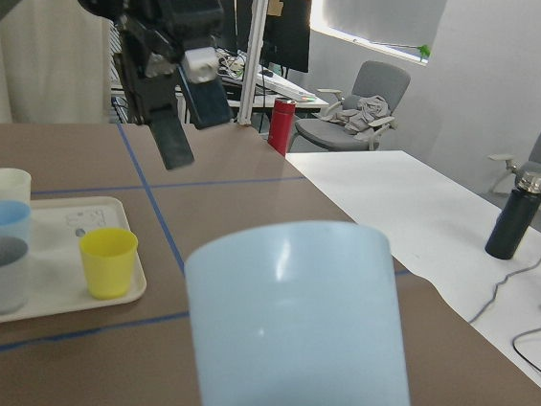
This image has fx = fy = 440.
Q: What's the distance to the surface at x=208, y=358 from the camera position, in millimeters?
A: 133
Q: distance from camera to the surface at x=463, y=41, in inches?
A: 114.2
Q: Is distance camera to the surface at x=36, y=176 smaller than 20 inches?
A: No
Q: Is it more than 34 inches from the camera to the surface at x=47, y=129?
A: Yes
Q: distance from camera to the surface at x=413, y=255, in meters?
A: 1.072
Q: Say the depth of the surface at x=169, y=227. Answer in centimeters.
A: 82.4
